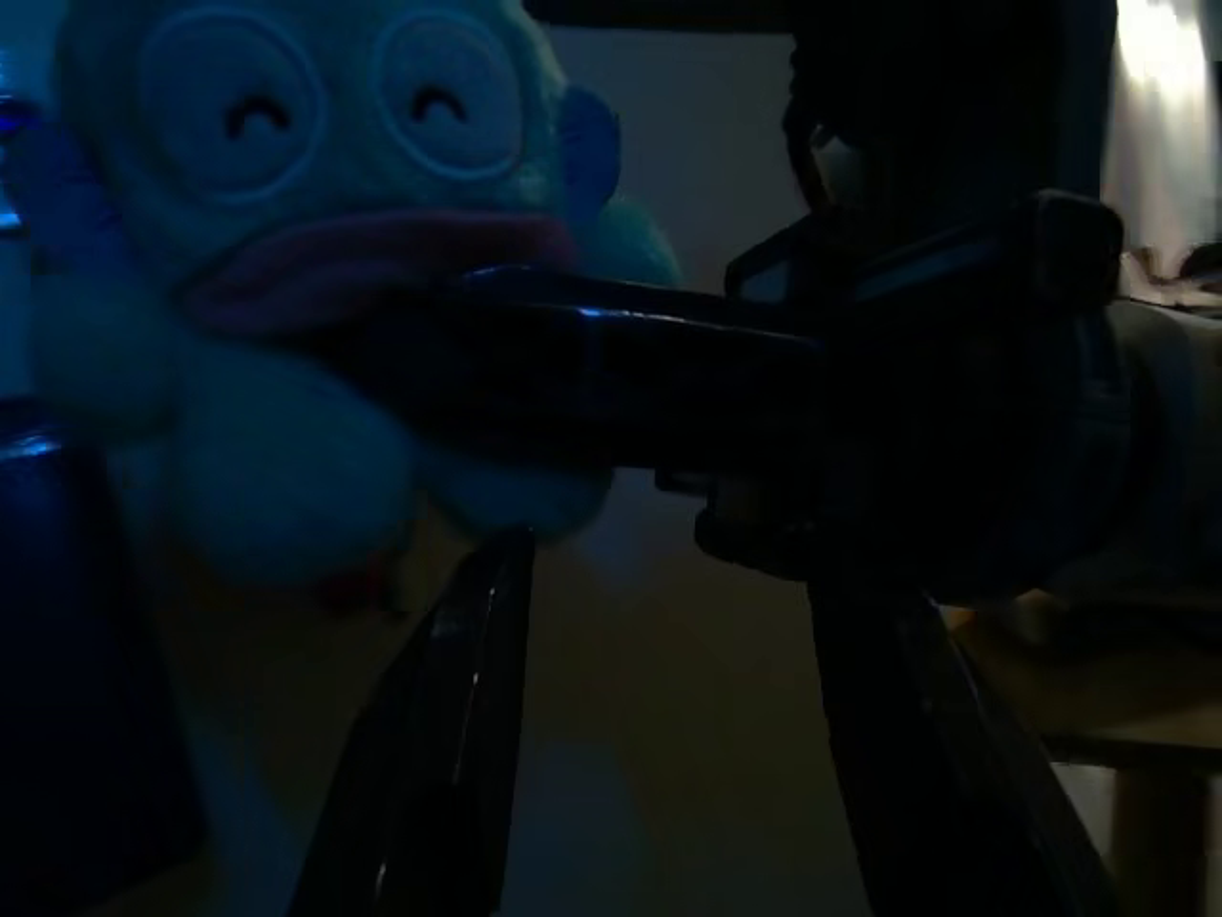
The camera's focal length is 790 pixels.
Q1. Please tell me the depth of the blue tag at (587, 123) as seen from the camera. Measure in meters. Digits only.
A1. 0.124

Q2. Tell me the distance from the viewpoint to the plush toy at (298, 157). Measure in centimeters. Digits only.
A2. 10.4

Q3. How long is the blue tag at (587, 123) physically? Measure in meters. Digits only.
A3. 0.020

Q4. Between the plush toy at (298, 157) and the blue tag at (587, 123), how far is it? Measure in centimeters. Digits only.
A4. 4.4

